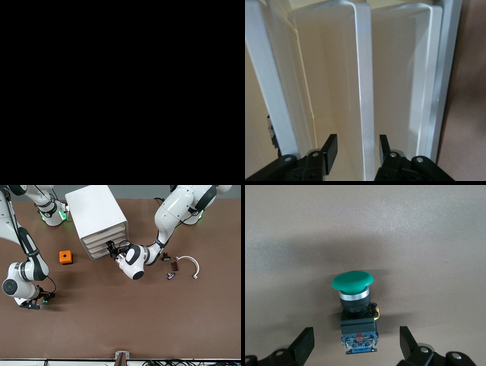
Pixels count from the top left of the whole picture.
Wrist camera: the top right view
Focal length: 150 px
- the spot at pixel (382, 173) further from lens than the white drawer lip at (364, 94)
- no
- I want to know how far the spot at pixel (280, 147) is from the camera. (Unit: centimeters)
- 11.0 centimeters
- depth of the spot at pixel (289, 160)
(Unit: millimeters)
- 109 millimeters
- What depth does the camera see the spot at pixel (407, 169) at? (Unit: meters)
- 0.107 meters
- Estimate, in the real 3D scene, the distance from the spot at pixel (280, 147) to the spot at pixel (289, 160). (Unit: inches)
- 0.5 inches
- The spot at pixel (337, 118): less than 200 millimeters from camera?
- no
